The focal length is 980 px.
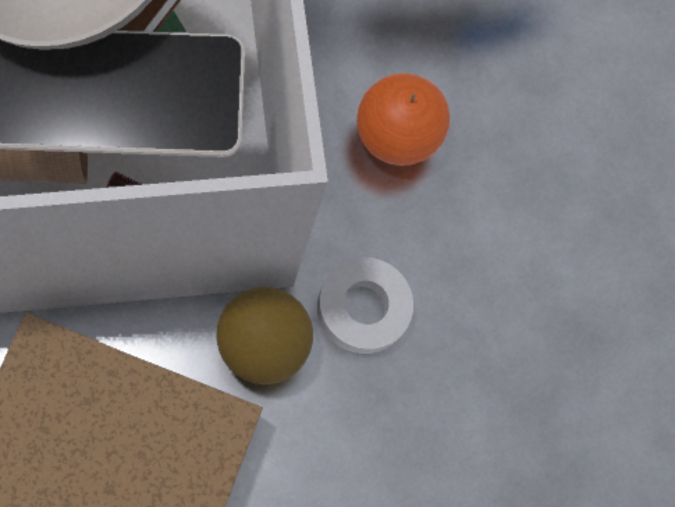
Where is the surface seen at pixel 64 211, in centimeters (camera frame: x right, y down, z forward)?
(-14.2, -2.2, 49.9)

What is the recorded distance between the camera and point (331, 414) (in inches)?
27.47

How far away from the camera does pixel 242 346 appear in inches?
25.30

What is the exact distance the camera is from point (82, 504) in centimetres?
61.4

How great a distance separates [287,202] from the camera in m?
0.533

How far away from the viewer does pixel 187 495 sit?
0.624 meters

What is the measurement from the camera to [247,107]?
75.2cm

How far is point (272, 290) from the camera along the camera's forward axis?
663mm

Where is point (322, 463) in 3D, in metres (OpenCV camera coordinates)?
(-0.011, 0.145, 0.687)

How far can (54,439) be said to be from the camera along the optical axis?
2.042 ft

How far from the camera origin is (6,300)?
0.654 meters
